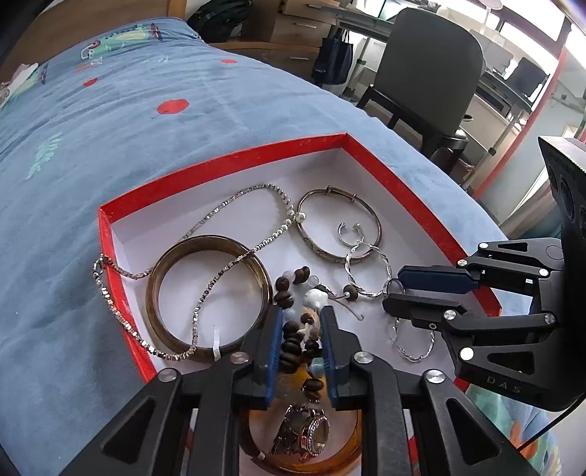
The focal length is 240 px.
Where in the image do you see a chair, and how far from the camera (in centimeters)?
[429, 67], 57.4 centimeters

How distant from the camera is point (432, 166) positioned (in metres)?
0.30

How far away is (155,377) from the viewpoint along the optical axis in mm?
60

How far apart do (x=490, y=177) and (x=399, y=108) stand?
81.8 centimetres

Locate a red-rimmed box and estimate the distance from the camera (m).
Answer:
(226, 159), 0.146 m

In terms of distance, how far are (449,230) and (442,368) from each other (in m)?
0.14

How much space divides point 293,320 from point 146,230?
112mm

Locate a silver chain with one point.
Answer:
[289, 211]

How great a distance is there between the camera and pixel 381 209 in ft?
0.63

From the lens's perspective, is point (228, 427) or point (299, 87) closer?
point (228, 427)

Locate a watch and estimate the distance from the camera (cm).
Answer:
(310, 435), 8.0 cm

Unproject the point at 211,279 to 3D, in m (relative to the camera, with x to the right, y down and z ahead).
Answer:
(-0.049, 0.024, 0.134)

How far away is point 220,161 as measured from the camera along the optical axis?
14.5 cm

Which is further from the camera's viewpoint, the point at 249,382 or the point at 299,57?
the point at 299,57

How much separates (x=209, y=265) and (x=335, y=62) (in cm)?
156.9

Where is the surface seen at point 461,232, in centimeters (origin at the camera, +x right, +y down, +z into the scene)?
(18.2, -0.9, 21.0)

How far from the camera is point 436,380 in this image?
0.185 feet

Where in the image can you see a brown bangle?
(206, 297)

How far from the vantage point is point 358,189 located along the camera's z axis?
0.663 ft

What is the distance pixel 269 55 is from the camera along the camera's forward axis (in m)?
1.16

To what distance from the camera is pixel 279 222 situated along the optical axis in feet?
0.56

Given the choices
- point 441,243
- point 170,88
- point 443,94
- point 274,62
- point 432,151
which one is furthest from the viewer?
point 274,62

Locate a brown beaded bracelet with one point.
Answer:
(291, 347)
